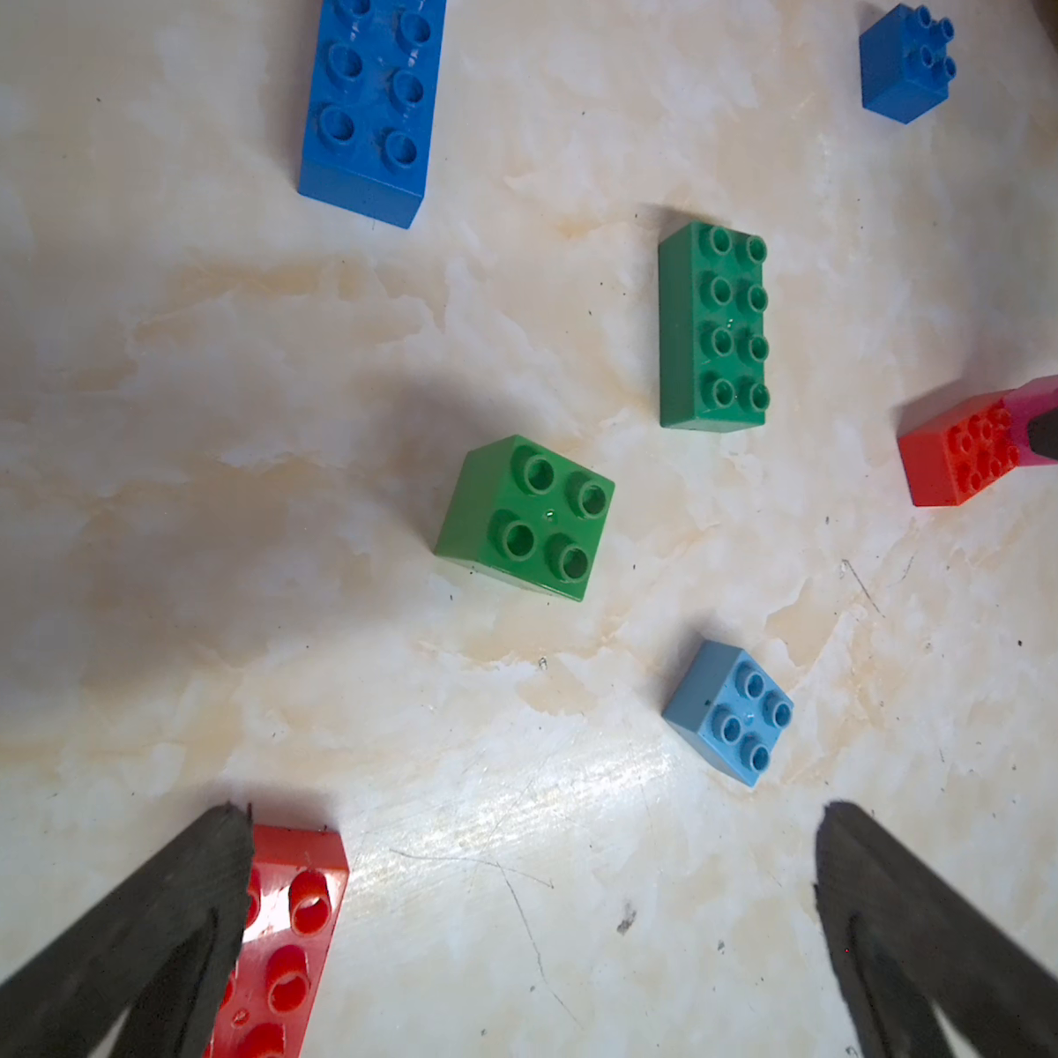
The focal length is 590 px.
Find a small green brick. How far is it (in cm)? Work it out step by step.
Pixel: (528, 509)
Opposite edges: (506, 580), (549, 451)
Span in the image = √((549 − 506)² + (580 − 451)²) = 136 px
Actual span ≈ 3.2 cm
Depth = focal length × actual span / span in the image = 590 × 3.2 / 136 = 13.9 cm
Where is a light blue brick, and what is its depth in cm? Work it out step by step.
Pixel: (727, 699)
Opposite edges: (681, 682), (778, 737)
Span in the image = √((778 − 681)² + (737 − 682)²) = 112 px
Actual span ≈ 3.6 cm
Depth = focal length × actual span / span in the image = 590 × 3.6 / 112 = 19.0 cm
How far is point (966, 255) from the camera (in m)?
0.293
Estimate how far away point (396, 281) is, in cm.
17.3
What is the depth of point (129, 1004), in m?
0.074
